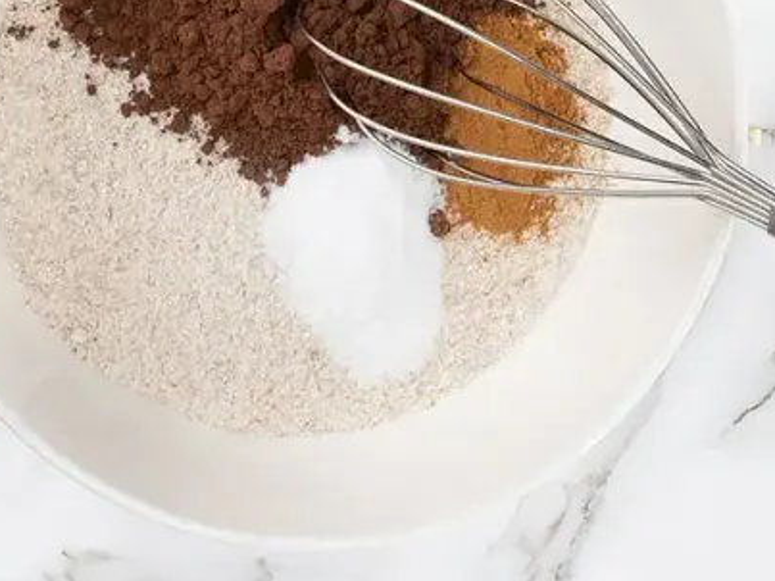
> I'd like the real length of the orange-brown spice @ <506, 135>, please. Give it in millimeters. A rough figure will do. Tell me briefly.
End to end, the orange-brown spice @ <506, 135> spans about 57 millimetres.
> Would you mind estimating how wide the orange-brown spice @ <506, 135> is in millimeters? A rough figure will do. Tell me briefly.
Width-wise, the orange-brown spice @ <506, 135> comes in at 34 millimetres.
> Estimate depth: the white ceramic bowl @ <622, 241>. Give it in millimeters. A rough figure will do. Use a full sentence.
The white ceramic bowl @ <622, 241> appears at a camera distance of 545 millimetres.
